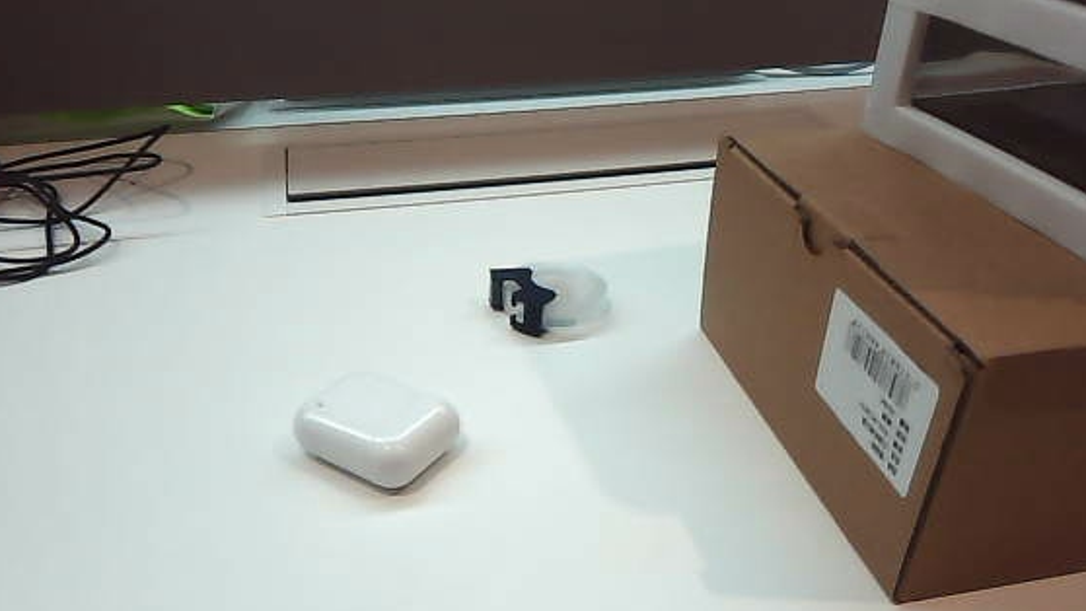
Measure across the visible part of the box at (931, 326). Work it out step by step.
Real span: about 15.4 cm
Opposite edges: (931, 170), (931, 596)
Span in the image = 596 - 170 = 426 px
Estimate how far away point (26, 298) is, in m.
0.42
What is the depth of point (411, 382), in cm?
37.4
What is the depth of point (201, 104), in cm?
61.4
